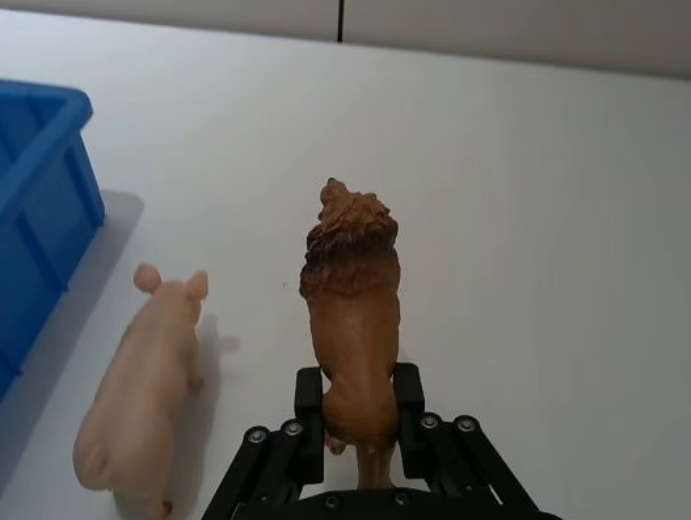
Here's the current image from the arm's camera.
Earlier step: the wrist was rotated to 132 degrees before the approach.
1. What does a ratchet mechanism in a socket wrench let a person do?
It lets them keep turning a fastener one way by swinging the handle back and forth without lifting the wrench off.
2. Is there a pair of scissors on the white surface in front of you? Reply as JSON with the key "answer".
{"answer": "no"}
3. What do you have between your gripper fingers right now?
A brown toy lion is between my gripper fingers.
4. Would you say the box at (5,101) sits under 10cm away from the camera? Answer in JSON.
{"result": false}
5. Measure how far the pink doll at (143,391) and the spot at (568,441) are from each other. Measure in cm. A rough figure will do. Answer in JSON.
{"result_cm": 17}
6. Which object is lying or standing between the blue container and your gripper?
A pink toy pig is between the blue container and my gripper.
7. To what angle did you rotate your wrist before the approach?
I rotated my wrist to 132 degrees before the approach.
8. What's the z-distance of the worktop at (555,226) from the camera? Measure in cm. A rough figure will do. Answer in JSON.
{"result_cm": 31}
